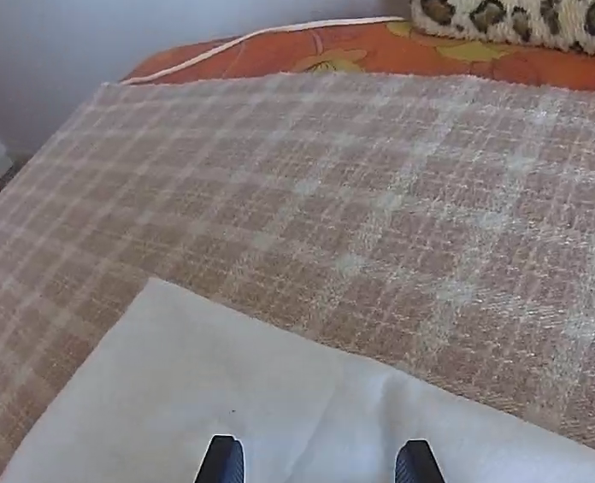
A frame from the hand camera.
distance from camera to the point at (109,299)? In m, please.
~0.295 metres
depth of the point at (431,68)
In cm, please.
~32.3 centimetres
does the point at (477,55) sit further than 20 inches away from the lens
No
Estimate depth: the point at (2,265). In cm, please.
~38.9 centimetres
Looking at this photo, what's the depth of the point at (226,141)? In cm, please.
~35.3 centimetres
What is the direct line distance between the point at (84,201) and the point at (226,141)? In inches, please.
~5.0 inches
